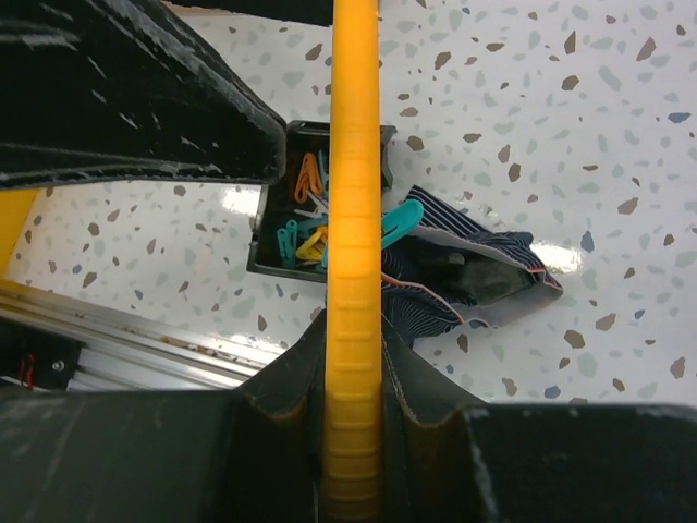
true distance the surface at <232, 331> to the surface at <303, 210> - 0.167 m
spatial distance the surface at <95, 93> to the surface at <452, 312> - 0.386 m
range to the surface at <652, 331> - 0.416 m
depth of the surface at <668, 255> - 0.419 m
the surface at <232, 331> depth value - 0.511 m
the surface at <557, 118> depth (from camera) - 0.455 m
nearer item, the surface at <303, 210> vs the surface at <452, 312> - the surface at <452, 312>
